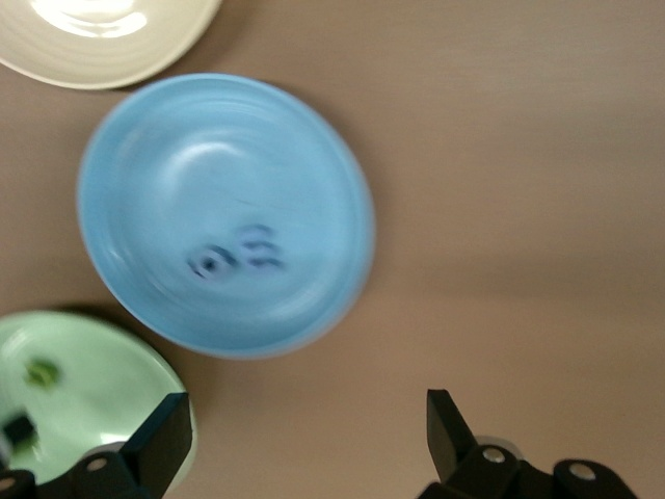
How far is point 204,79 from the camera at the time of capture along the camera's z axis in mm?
240

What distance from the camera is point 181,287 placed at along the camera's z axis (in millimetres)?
310

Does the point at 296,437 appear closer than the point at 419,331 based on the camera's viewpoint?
No

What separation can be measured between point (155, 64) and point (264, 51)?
67 millimetres

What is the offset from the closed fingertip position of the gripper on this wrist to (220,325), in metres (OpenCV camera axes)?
(-0.078, -0.002, 0.149)

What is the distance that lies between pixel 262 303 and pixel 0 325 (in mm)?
208

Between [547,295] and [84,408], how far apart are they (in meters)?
0.408

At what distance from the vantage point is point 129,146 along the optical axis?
27.0 cm

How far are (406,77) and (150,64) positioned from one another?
159mm

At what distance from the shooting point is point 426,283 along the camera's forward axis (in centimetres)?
30.7

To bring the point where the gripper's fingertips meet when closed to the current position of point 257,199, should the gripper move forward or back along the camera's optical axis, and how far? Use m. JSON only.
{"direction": "forward", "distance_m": 0.122}

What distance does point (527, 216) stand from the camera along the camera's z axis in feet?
0.936

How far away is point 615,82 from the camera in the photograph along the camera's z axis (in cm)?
25.2

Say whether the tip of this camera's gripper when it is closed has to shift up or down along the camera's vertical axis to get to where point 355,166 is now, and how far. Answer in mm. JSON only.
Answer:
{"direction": "up", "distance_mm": 113}

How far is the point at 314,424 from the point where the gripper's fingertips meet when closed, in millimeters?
222

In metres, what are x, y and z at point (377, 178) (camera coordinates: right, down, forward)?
(0.030, -0.051, 0.281)

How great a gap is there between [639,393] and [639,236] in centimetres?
14.3

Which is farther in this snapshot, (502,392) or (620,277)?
(502,392)

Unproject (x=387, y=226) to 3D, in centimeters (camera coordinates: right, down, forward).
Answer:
(3.8, -1.8, 29.3)

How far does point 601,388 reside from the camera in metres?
0.333

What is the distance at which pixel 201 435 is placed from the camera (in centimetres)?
37.5

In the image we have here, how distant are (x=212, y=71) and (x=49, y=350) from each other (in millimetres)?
272

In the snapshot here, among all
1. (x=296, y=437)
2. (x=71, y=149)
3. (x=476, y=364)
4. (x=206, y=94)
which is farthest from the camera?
(x=296, y=437)

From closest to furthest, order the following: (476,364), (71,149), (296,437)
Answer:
(71,149) < (476,364) < (296,437)

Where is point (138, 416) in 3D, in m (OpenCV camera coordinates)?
(-0.177, 0.149, 0.359)

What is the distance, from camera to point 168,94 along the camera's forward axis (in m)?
0.251

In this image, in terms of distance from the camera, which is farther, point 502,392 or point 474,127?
point 502,392
